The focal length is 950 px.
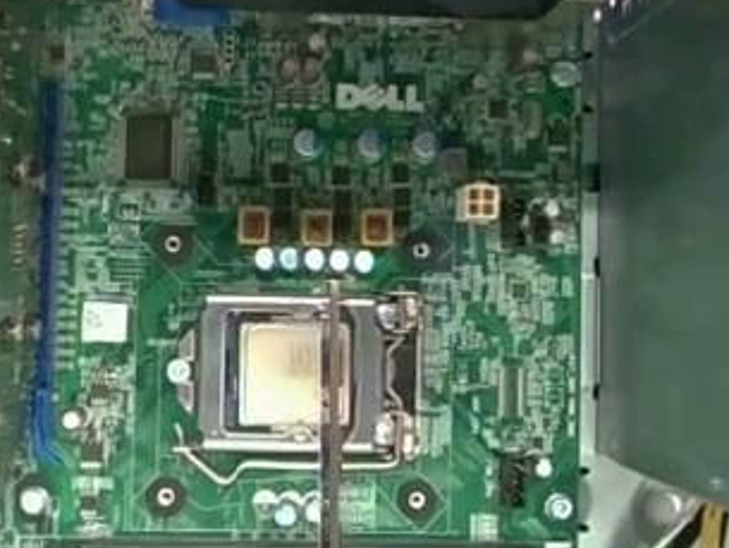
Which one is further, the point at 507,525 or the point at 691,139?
the point at 507,525

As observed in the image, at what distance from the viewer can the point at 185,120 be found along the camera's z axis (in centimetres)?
28.3

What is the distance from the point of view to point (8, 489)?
0.272m

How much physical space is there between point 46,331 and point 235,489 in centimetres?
7.3

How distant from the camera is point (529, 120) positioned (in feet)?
0.976

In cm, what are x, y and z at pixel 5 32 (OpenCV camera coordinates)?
(-8.5, -5.8, 21.8)

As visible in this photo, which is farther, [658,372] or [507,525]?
[507,525]

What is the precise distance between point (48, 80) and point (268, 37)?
67mm

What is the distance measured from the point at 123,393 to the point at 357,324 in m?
0.073

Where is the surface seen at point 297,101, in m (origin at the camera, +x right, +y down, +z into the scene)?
(-0.021, -0.052, 0.288)

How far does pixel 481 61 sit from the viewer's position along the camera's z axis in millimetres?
297

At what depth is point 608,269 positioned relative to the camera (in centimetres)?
30.1

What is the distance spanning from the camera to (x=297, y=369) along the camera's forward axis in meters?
0.280

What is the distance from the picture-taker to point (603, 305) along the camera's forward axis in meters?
0.304

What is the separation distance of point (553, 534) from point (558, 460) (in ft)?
0.073

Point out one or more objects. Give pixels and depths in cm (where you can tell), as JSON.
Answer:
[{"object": "ram", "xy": [328, 446]}, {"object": "socket", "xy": [288, 379], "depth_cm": 27.9}]

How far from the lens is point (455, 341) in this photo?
0.293 metres

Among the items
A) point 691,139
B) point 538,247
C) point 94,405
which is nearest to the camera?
point 691,139
